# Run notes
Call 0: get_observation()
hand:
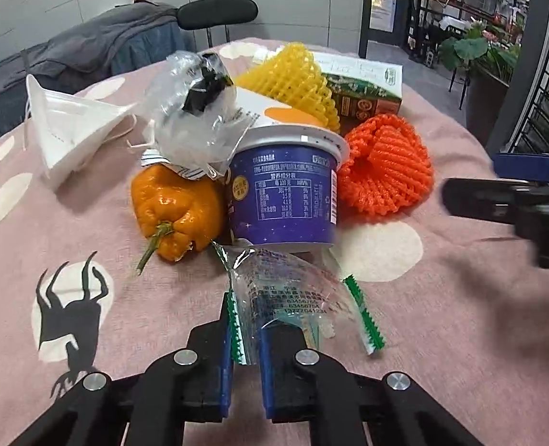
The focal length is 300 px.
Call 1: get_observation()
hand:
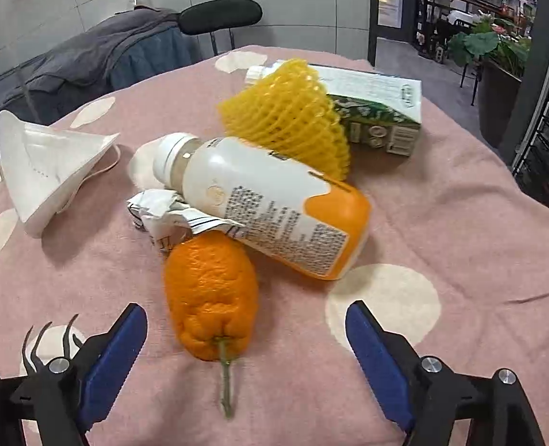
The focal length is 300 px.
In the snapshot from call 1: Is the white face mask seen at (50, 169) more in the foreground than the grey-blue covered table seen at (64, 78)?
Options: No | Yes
Yes

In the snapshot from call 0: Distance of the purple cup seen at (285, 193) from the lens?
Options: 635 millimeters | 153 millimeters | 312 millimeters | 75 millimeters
153 millimeters

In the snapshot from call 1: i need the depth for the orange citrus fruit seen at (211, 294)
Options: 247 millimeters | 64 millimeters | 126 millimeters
126 millimeters

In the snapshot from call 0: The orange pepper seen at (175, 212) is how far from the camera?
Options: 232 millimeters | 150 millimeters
150 millimeters

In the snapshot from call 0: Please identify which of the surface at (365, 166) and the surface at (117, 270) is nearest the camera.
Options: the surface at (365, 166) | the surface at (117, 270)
the surface at (117, 270)

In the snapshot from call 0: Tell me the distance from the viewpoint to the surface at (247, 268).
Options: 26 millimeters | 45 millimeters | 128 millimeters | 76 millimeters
128 millimeters

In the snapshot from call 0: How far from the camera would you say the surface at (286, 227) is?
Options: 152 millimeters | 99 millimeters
152 millimeters

